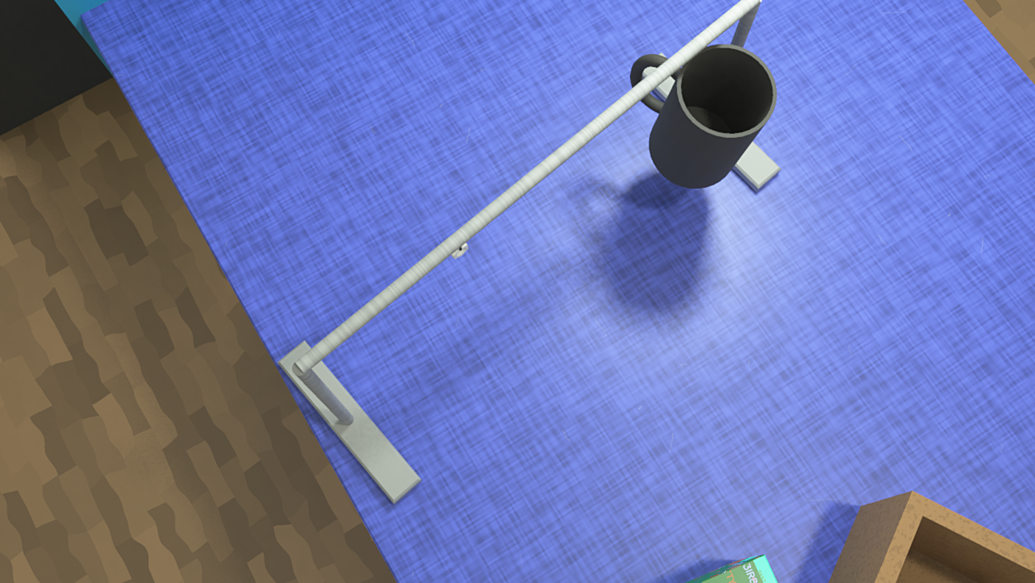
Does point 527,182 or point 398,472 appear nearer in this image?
point 527,182

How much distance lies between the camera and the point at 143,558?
1.70m

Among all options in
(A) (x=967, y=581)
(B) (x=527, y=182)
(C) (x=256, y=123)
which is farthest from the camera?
(C) (x=256, y=123)

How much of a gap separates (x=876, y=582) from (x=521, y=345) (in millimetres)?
346

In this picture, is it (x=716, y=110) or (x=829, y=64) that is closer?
(x=716, y=110)

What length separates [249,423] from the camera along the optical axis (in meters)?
1.77

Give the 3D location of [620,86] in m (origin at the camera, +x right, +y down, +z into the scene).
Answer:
(0.098, -0.195, 0.984)

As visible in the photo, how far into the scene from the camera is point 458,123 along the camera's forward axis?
97.4 cm

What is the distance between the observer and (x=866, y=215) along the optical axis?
0.94 m

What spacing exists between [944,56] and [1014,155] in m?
0.12

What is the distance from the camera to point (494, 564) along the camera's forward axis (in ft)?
2.81

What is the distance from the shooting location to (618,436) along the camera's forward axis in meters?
0.89

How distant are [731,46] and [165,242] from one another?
1349mm

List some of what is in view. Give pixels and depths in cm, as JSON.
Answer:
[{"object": "mug", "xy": [718, 103], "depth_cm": 86.2}]

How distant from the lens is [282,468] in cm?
174.4

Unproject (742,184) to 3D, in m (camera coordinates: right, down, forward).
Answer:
(0.208, -0.099, 0.954)

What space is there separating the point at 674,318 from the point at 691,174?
14.4cm

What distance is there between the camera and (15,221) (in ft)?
6.15
